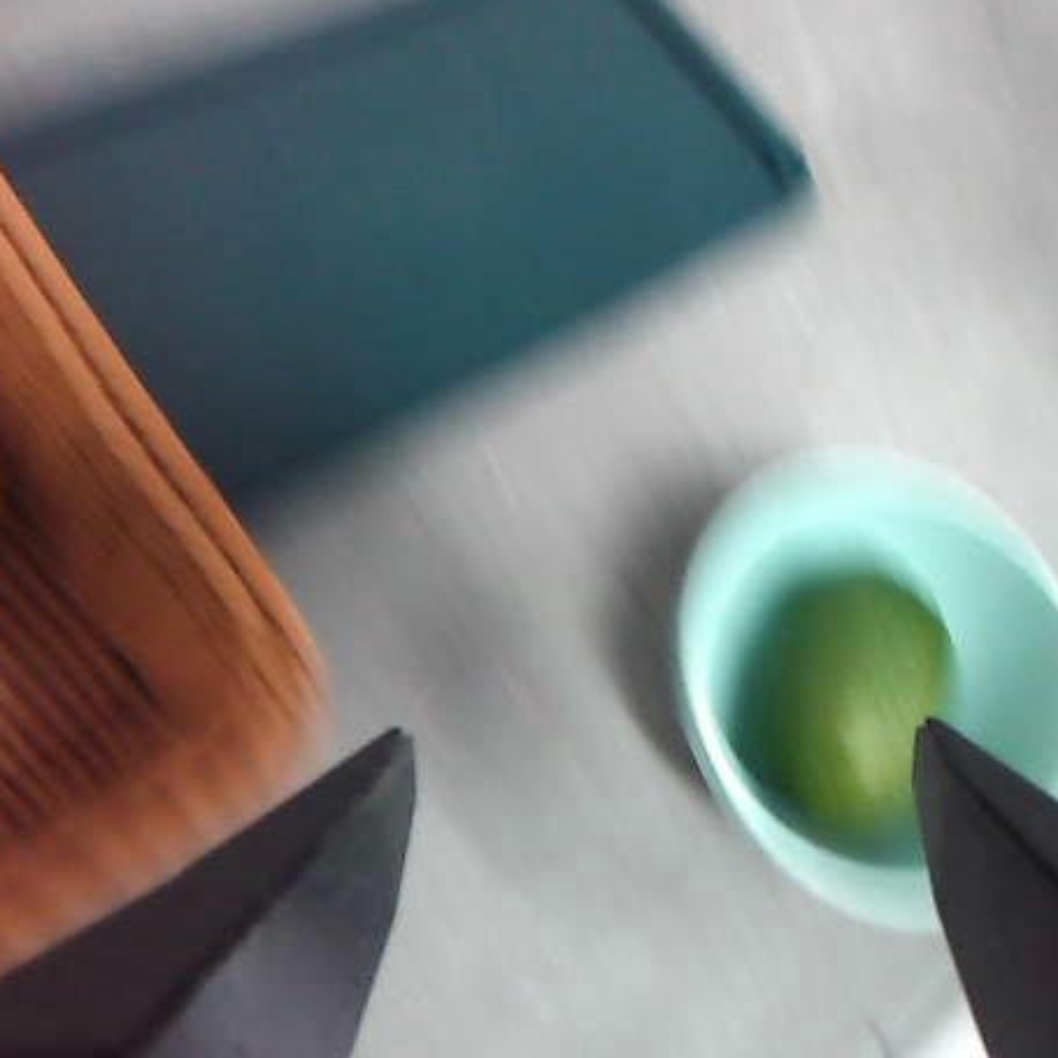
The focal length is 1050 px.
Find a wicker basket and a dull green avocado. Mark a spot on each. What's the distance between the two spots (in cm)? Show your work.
Wicker basket: at (117, 703), depth: about 27.3 cm
Dull green avocado: at (849, 668), depth: about 28.5 cm
Gap across the image: about 19.1 cm
Depth gap = 28.5 - 27.3 = 1.2 cm
Total distance = sqrt(gap across the image^2 + depth gap^2) = sqrt(19.1^2 + 1.2^2) = 19.1 cm
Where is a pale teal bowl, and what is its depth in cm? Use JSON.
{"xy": [833, 510], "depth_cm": 31.8}
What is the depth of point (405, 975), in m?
0.27
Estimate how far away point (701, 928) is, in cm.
30.0
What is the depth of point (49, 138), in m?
0.33
